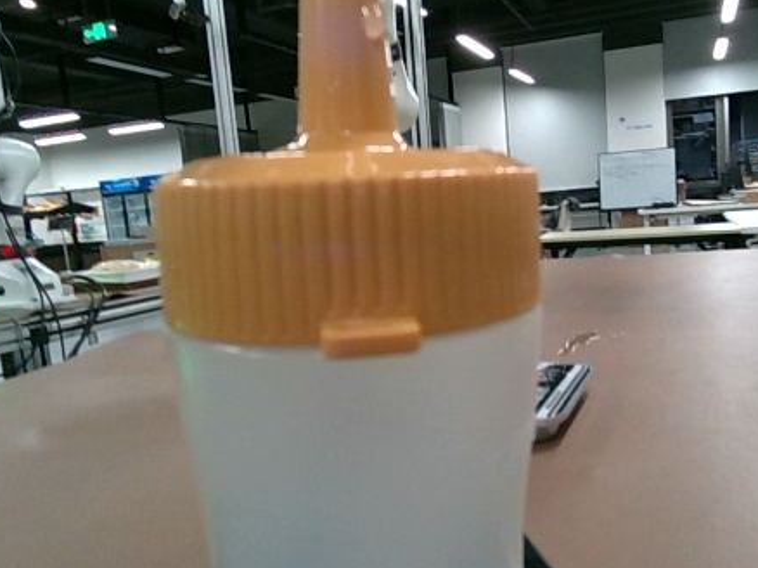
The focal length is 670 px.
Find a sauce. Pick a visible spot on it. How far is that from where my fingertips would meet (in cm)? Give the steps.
Where the fingertips would meet: at (408, 543), depth ≈ 16.4 cm
Sauce: at (353, 452), depth ≈ 7.9 cm
Ahead = object depth − fingertip depth = 7.9 − 16.4 = -8.5 cm
Right of the fingertips ≈ -0.1 cm
Down from the fingertips ≈ -4.2 cm
Total distance = √(ahead² + right² + down²) = √((-8.5)² + (-0.1)² + (-4.2)²) = 9.5 cm
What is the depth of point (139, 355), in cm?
81.5
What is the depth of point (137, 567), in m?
0.318
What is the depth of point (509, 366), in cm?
8.7
